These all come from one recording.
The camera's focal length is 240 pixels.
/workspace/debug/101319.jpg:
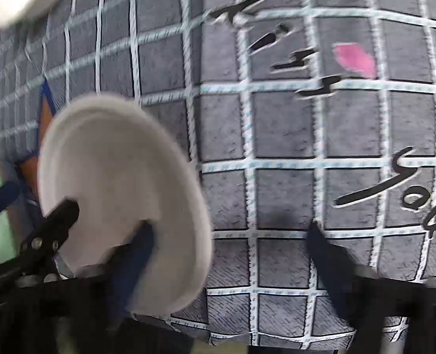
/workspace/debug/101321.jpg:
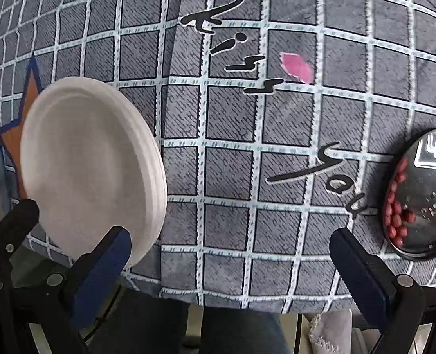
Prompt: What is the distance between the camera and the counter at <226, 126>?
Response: 172mm.

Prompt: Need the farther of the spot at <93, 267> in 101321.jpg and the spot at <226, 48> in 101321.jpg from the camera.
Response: The spot at <226, 48> in 101321.jpg.

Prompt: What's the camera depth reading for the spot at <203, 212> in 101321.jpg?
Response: 192mm.

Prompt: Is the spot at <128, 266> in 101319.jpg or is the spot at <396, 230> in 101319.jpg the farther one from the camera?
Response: The spot at <396, 230> in 101319.jpg.

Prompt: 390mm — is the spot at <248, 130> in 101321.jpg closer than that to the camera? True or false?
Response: True.

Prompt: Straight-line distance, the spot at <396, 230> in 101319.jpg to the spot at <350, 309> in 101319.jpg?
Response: 72mm.

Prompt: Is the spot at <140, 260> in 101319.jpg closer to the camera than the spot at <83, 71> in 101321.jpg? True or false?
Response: True.

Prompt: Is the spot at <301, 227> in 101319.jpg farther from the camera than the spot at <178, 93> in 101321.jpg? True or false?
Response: False.

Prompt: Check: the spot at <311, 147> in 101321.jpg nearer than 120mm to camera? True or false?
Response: False.

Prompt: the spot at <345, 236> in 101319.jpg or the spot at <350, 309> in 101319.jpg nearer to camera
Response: The spot at <350, 309> in 101319.jpg.

